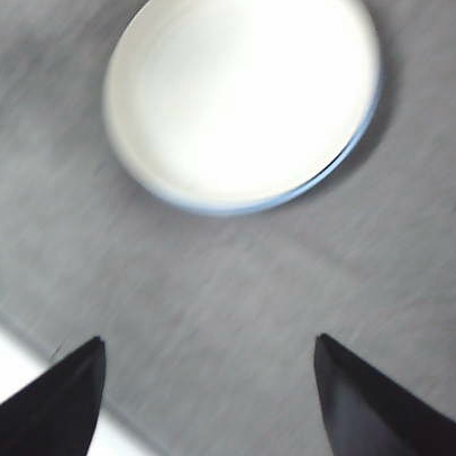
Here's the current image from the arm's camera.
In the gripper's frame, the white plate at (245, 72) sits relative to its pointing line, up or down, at 44 mm up.
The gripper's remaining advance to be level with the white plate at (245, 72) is 318 mm.
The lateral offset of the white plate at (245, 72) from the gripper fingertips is 30 mm right.
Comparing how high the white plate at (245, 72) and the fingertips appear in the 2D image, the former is higher.
